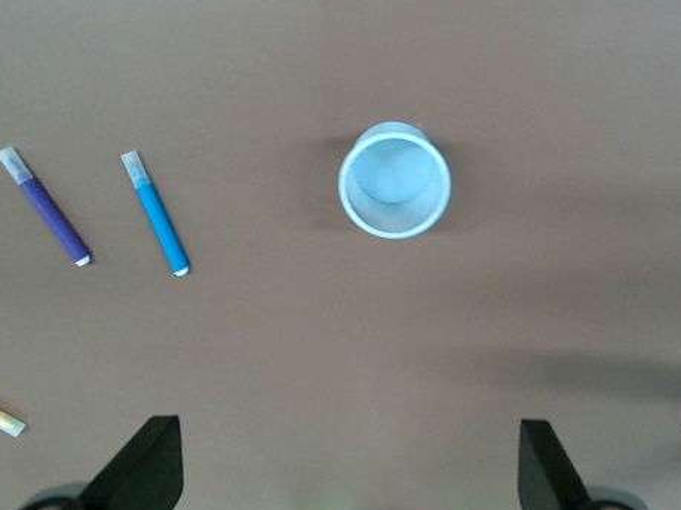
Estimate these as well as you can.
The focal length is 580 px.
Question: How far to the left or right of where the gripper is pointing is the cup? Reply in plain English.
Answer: I'd say 13 millimeters right.

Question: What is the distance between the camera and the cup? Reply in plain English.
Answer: Around 563 millimeters.

